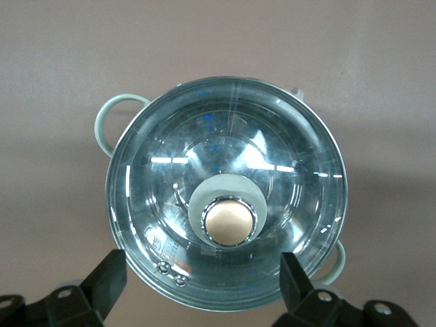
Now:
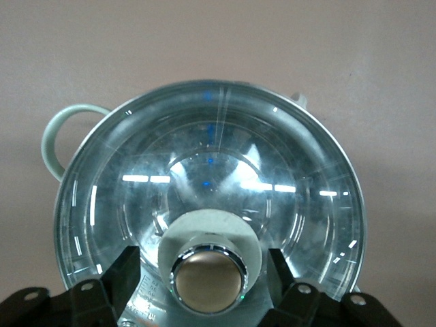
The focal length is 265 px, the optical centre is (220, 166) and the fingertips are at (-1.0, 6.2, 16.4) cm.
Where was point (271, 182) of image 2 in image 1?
[273, 163]
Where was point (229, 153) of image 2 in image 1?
[239, 137]
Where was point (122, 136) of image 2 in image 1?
[155, 122]
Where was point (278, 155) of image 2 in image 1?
[280, 140]
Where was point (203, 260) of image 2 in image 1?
[225, 206]
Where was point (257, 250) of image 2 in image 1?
[263, 205]
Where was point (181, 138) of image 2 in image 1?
[199, 125]
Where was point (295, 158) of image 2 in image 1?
[294, 142]
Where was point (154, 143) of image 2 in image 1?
[176, 129]
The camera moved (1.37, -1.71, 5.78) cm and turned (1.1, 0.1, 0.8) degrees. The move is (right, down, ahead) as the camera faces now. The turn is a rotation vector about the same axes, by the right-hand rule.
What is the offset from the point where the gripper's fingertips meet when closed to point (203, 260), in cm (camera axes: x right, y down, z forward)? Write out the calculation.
Match in image 1: (225, 206)
Lens distortion: small
With the camera's turn undone = (225, 206) rotated by (-1.1, -0.1, -0.8) degrees = (225, 211)
Shift in y = 211 - 260 = -49 px
Pixels from centre = 211 - 166 = 45 px
Depth = (focal length · move down - pixels from centre · move ahead) / shift = (265 · (-1.71) - 45 · 5.78) / (-49) = (-453.15 - 260.1) / (-49) = -713.25 / (-49) = 14.6 cm
Right of the camera = (x - centre x) · depth / focal length = (203 - 220) · 14.6 / 265 = -0.9 cm
Down from the camera = (y - centre y) · depth / focal length = (260 - 166) · 14.6 / 265 = 5.2 cm
From the fingertips = (right, down, depth) - fingertips = (-0.9, 5.2, 14.6) - (-1.0, 6.2, 16.4) = (0.1, -1.0, -1.8) cm
Would the fingertips close on that exact spot? maybe
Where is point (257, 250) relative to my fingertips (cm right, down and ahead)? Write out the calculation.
Match in image 1: (263, 205)
Lens distortion: small
With the camera's turn undone = (263, 205) rotated by (-1.1, -0.1, -0.8) degrees = (263, 210)
Shift in y = 210 - 250 = -40 px
Pixels from centre = 210 - 166 = 44 px
Depth = (focal length · move down - pixels from centre · move ahead) / shift = (265 · (-1.71) - 44 · 5.78) / (-40) = (-453.15 - 254.32) / (-40) = -707.47 / (-40) = 17.7 cm
Right of the camera = (x - centre x) · depth / focal length = (257 - 220) · 17.7 / 265 = 2.5 cm
Down from the camera = (y - centre y) · depth / focal length = (250 - 166) · 17.7 / 265 = 5.6 cm
From the fingertips = (right, down, depth) - fingertips = (2.5, 5.6, 17.7) - (-1.0, 6.2, 16.4) = (3.5, -0.6, 1.3) cm
Would the fingertips close on that exact spot? maybe
